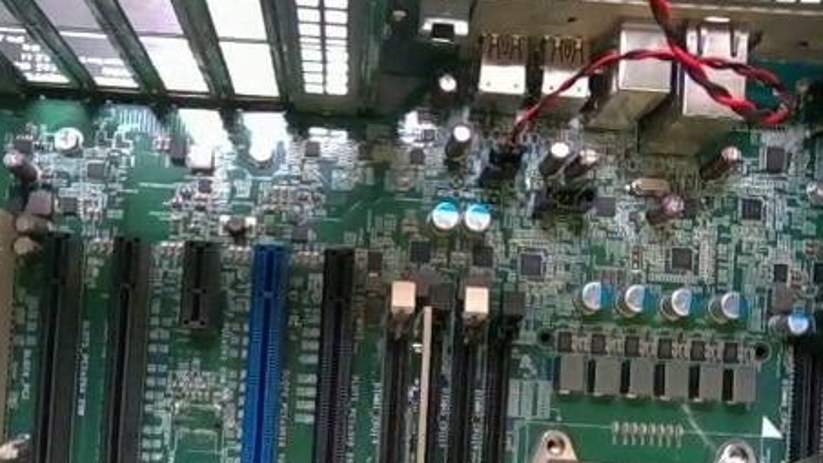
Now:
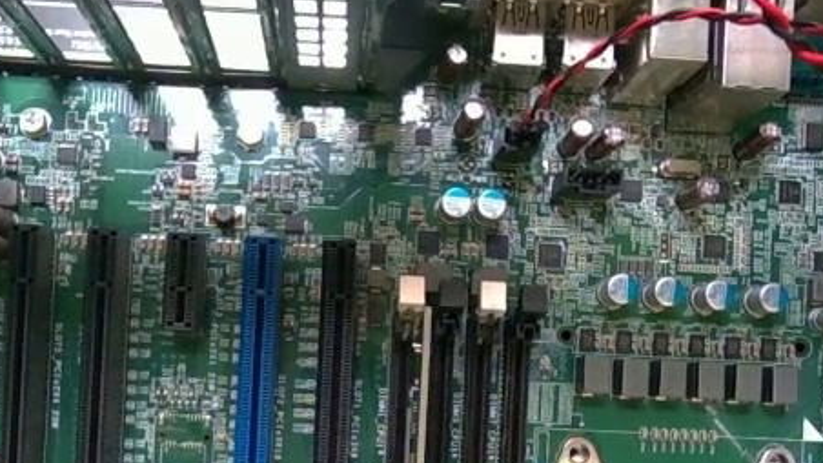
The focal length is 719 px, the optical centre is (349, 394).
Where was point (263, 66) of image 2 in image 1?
[273, 92]
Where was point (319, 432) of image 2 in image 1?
[319, 422]
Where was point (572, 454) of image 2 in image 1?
[549, 446]
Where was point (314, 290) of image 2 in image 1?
[316, 294]
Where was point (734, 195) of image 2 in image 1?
[700, 212]
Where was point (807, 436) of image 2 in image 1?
[766, 432]
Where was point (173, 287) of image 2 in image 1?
[190, 289]
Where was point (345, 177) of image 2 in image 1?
[345, 192]
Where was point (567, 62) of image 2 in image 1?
[545, 91]
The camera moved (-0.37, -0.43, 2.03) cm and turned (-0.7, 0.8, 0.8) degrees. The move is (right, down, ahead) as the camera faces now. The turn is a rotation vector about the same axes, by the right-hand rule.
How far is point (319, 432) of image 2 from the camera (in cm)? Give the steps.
In image 1: (319, 422)
Lens distortion: small
Without the rotation = (319, 422) rotated by (0.7, -0.8, -0.8) degrees = (309, 414)
Disparity in y = 414 - 432 = -18 px
Pixels from centre = 414 - 394 = 20 px
Depth = (focal length * move down - pixels from centre * move ahead) / disparity = (719 * (-0.43) - 20 * 2.03) / (-18) = (-309.17 - 40.6) / (-18) = -349.77 / (-18) = 19.4 cm
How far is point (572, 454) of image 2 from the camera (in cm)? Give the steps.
In image 1: (549, 446)
Lens distortion: small
Without the rotation = (549, 446) rotated by (0.7, -0.8, -0.8) degrees = (539, 434)
Disparity in x = 539 - 572 = -33 px
Pixels from centre = 539 - 349 = 190 px
Depth = (focal length * move right - pixels from centre * move ahead) / disparity = (719 * (-0.37) - 190 * 2.03) / (-33) = (-266.03 - 385.7) / (-33) = -651.73 / (-33) = 19.7 cm
